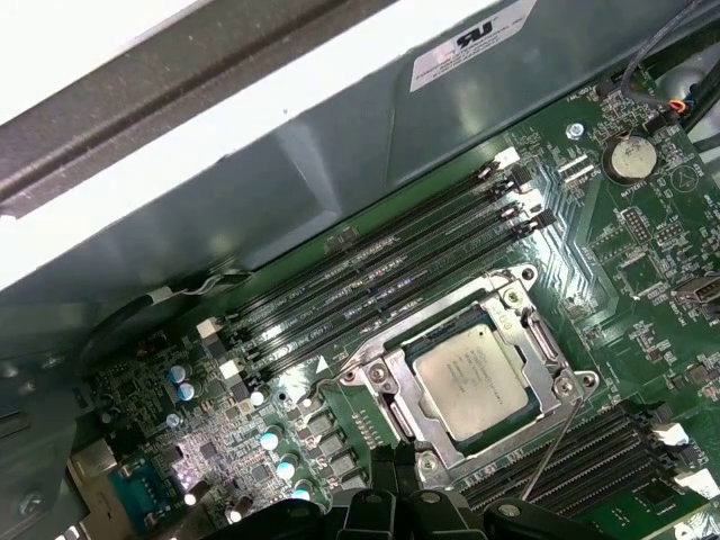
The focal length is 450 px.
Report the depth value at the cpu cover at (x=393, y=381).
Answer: 20.0 centimetres.
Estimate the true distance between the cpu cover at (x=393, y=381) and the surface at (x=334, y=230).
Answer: 7.4 centimetres
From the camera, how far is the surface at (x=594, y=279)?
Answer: Maybe 20.3 centimetres.
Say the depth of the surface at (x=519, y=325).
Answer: 19.7 centimetres.
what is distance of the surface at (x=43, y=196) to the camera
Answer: Estimated at 5.9 centimetres.
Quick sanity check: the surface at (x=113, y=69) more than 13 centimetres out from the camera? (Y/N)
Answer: N
